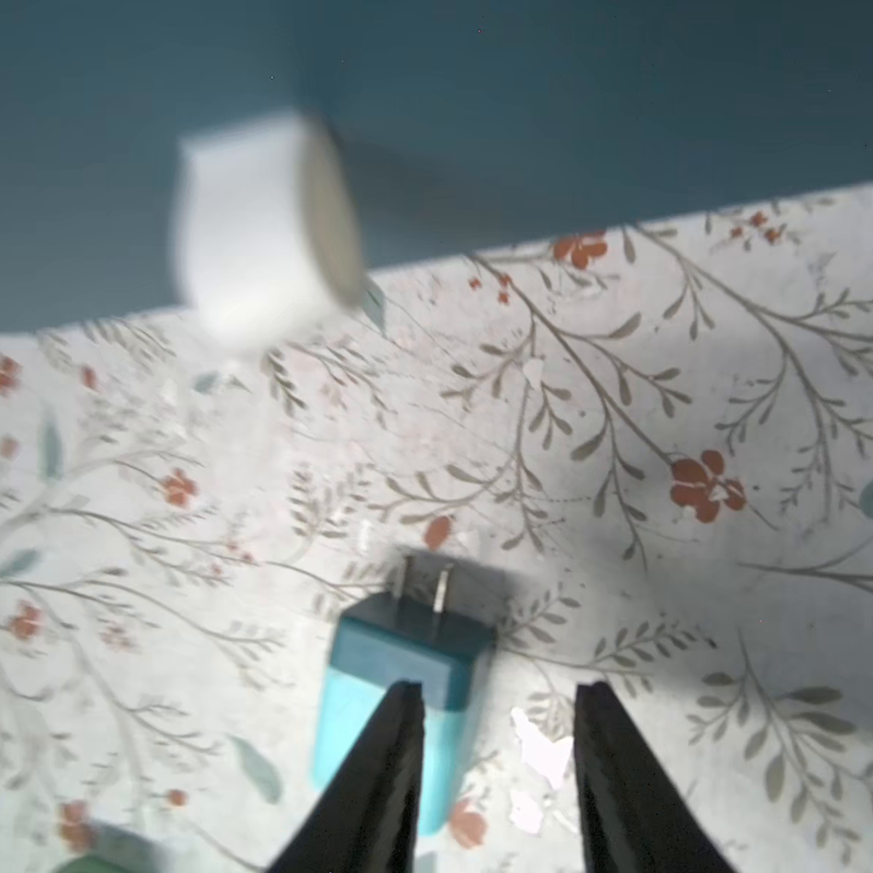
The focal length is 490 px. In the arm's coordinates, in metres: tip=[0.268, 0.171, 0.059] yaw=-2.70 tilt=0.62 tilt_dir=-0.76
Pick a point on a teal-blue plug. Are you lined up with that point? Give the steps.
Teal-blue plug: pixel (396, 641)
Going straight down, the gripper lands at: (555, 637)
Offset right in the picture ≈ -0.037 m
Offset up in the picture ≈ 0.003 m
Picture right, in the arm's axes = (cos(yaw), sin(yaw)) = (cos(-2.70), sin(-2.70)) = (-0.904, -0.427)
Picture up, in the arm's axes = (-sin(yaw), cos(yaw)) = (0.427, -0.904)
Move = offset right * picture right + offset up * picture up = -0.037 * (-0.904, -0.427) + 0.003 * (0.427, -0.904) = (0.035, 0.013) m
New position = tip + move = (0.268, 0.171) + (0.035, 0.013) = (0.303, 0.184) m
Distance to move = sqrt(0.035^2 + 0.013^2) = 0.037 m
Lined up (within 0.02 m)? 0.037 >= 0.02, so no
